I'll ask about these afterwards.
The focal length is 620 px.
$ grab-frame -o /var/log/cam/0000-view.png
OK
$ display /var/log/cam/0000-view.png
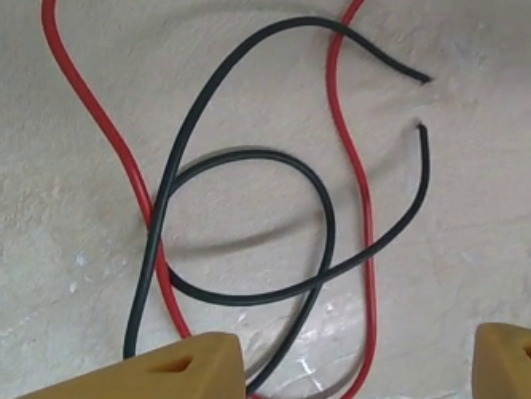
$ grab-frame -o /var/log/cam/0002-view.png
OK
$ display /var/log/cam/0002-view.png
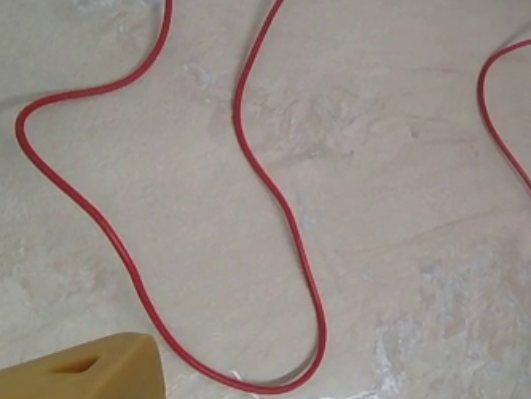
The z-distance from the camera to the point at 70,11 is 0.276 metres.
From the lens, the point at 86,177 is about 0.271 metres away.
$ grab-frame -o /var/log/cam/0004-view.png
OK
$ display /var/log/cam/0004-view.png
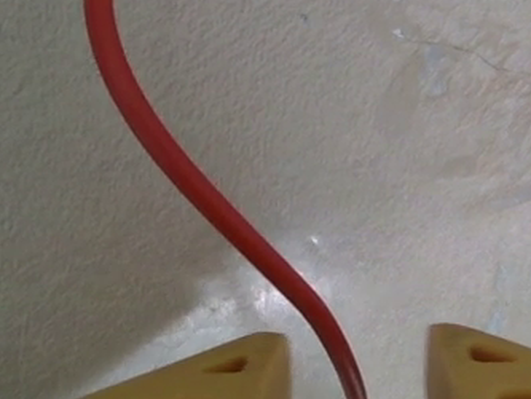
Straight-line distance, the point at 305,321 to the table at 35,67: 0.066 metres.
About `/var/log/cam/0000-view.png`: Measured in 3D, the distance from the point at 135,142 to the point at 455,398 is 0.168 metres.
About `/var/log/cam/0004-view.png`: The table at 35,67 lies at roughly 0.088 metres from the camera.
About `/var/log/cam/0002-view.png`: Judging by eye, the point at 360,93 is 0.337 metres from the camera.
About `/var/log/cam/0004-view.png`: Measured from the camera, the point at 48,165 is 0.093 metres away.
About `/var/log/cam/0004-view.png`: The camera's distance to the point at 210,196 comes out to 0.102 metres.
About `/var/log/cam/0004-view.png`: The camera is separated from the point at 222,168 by 0.105 metres.
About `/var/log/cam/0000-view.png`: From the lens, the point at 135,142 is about 0.196 metres away.
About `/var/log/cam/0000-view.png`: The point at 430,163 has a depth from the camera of 0.232 metres.
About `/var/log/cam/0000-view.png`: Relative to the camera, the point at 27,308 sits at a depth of 0.190 metres.
